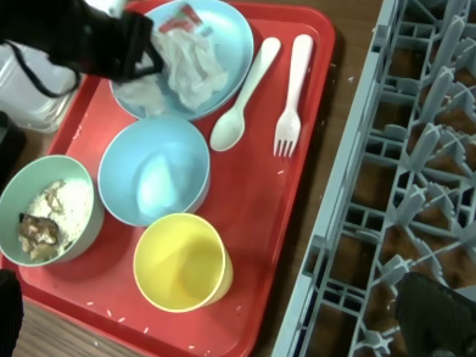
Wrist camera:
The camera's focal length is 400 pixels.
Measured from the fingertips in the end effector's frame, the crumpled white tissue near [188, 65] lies 2.7 cm to the left, 3.5 cm down and 38.4 cm forward.
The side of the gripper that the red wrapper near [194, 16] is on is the left.
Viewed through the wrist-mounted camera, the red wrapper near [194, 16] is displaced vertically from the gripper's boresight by 1.2 cm up.
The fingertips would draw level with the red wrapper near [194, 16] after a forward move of 44.8 cm.
